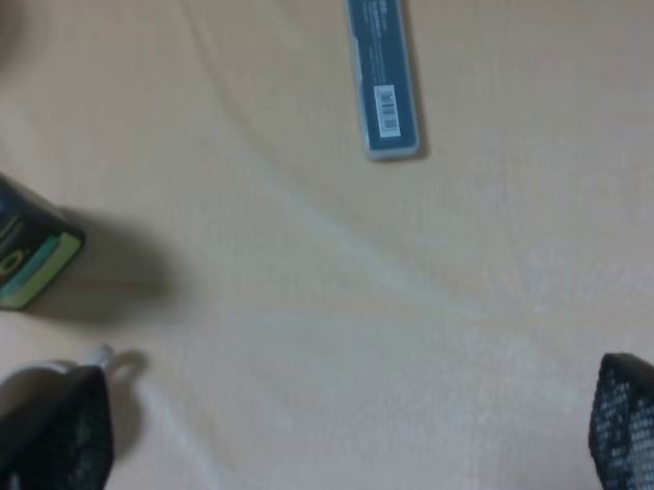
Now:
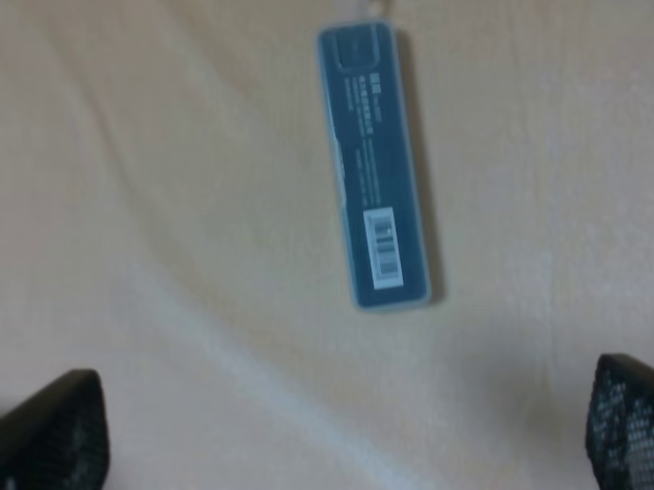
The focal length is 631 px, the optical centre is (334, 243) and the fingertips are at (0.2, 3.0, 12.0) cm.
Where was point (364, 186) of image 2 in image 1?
[374, 70]
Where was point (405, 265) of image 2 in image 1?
[401, 122]
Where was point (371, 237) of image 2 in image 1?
[378, 103]
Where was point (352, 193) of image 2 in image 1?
[366, 74]
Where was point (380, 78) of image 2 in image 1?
[386, 3]
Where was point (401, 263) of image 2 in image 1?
[399, 121]
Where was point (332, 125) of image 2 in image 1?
[352, 30]
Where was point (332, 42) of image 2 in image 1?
out of view
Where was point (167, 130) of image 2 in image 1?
[241, 37]
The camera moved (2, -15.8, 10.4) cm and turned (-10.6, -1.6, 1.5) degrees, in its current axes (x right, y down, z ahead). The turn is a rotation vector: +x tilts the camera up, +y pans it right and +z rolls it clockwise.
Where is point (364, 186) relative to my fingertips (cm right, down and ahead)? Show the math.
Same point in image 1: (374, 70)
Lens distortion: small
Without the rotation = (374, 70) rotated by (10.6, 1.6, -1.5) degrees = (389, -66)
Disparity in y = -66 - 186 = -252 px
Pixels from centre = -66 - 243 = -309 px
Depth = (focal length · move down - pixels from centre · move ahead) / disparity = (631 · (-15.8) - (-309) · 10.4) / (-252) = (-9969.8 - (-3213.6)) / (-252) = -6756.2 / (-252) = 26.8 cm
Right of the camera = (x - centre x) · depth / focal length = (364 - 334) · 26.8 / 631 = 1.3 cm
Down from the camera = (y - centre y) · depth / focal length = (186 - 243) · 26.8 / 631 = -2.4 cm
From the fingertips = (right, down, depth) - fingertips = (1.3, -2.4, 26.8) - (0.2, 3.0, 12.0) = (1.1, -5.4, 14.8) cm
If I closed now, would that point be between the fingertips? no
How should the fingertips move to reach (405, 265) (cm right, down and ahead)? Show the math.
Same point in image 1: (401, 122)
Lens distortion: small
Without the rotation = (401, 122) rotated by (10.6, 1.6, -1.5) degrees = (418, -8)
Disparity in y = -8 - 265 = -273 px
Pixels from centre = -8 - 243 = -251 px
Depth = (focal length · move down - pixels from centre · move ahead) / disparity = (631 · (-15.8) - (-251) · 10.4) / (-273) = (-9969.8 - (-2610.4)) / (-273) = -7359.4 / (-273) = 27.0 cm
Right of the camera = (x - centre x) · depth / focal length = (405 - 334) · 27.0 / 631 = 3.0 cm
Down from the camera = (y - centre y) · depth / focal length = (265 - 243) · 27.0 / 631 = 0.9 cm
From the fingertips = (right, down, depth) - fingertips = (3.0, 0.9, 27.0) - (0.2, 3.0, 12.0) = (2.8, -2.1, 15.0) cm
If I closed now, would that point be between the fingertips? no
